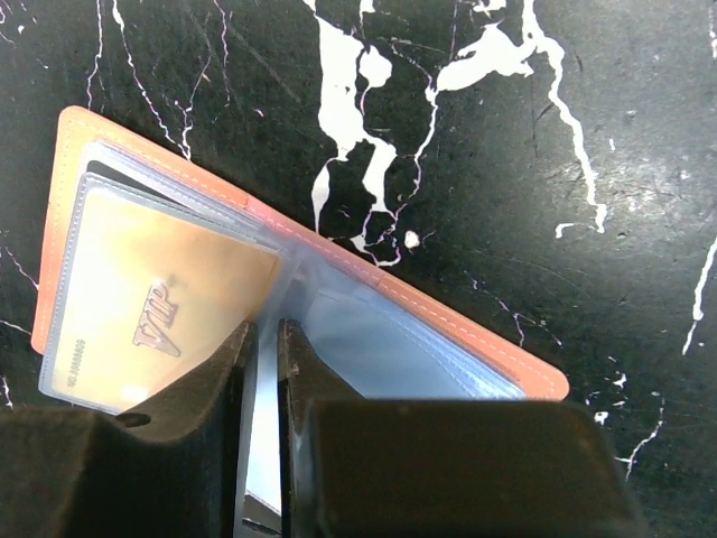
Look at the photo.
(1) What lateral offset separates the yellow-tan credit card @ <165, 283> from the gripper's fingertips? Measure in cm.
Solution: About 3.2 centimetres left.
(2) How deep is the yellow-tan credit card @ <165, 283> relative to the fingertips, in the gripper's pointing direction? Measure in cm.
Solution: Something like 1.5 centimetres.
